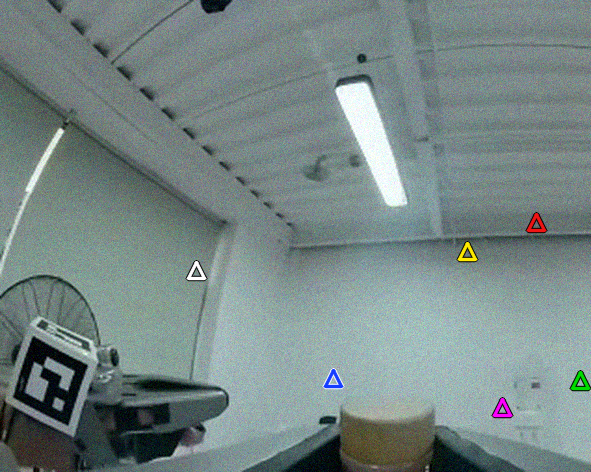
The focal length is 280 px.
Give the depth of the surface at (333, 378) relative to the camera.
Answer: 9.5 ft.
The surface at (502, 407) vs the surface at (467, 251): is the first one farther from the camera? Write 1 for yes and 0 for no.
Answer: 0
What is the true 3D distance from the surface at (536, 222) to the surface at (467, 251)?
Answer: 2.8 ft.
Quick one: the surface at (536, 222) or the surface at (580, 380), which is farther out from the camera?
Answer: The surface at (536, 222).
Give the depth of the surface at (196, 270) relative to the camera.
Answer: 9.8 ft.
